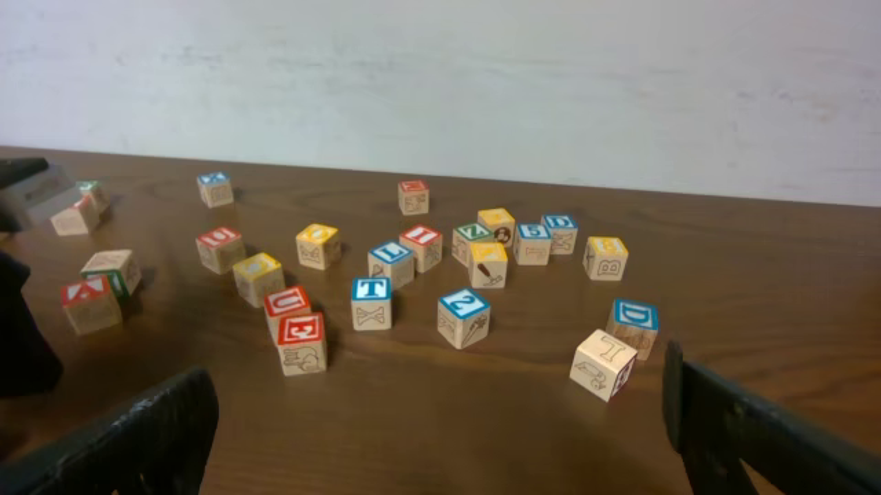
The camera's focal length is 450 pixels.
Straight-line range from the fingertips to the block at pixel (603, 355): 9.3 inches.
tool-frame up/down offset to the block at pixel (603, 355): Down 4.7 inches.
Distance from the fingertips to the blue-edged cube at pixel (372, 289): 10.2 inches.
